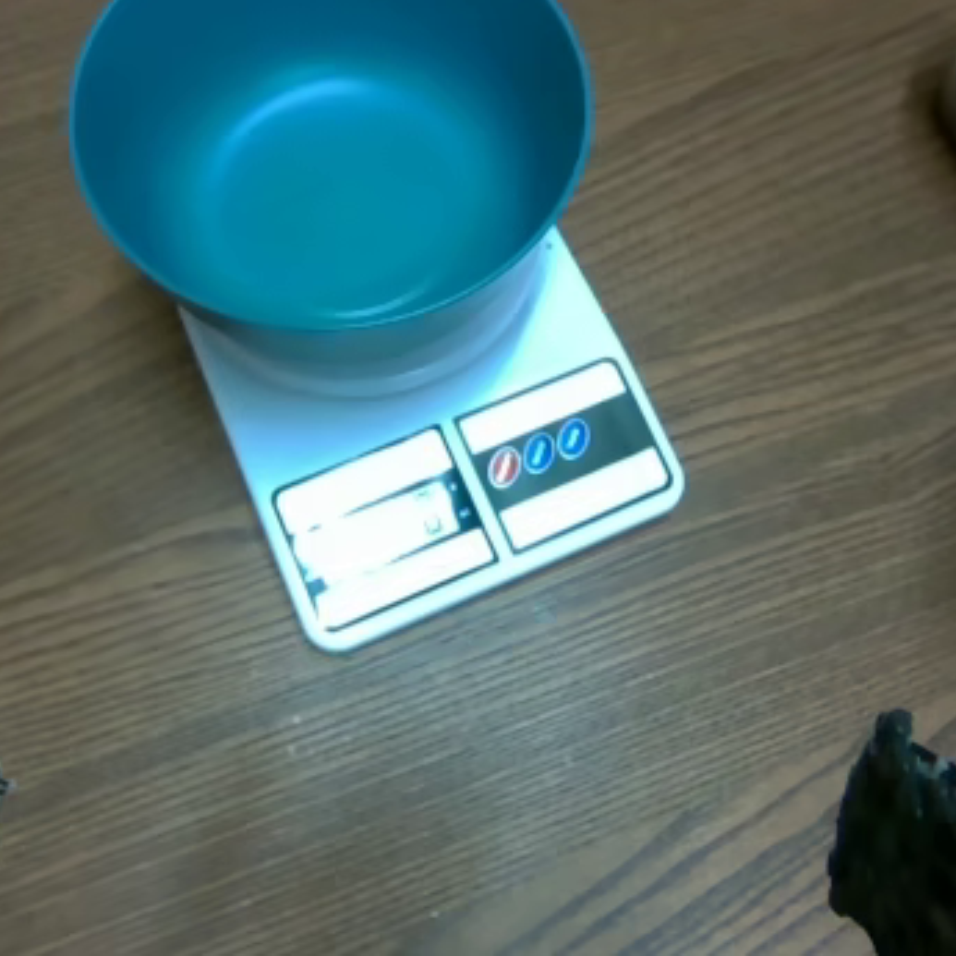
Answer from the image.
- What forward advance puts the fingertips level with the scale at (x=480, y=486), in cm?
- 22.3 cm
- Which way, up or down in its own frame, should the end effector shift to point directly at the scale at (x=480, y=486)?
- down
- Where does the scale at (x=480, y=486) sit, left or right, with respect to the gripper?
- right
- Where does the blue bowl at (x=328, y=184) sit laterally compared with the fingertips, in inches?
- 1.5 in to the left
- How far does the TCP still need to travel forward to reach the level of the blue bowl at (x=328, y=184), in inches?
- 11.3 in
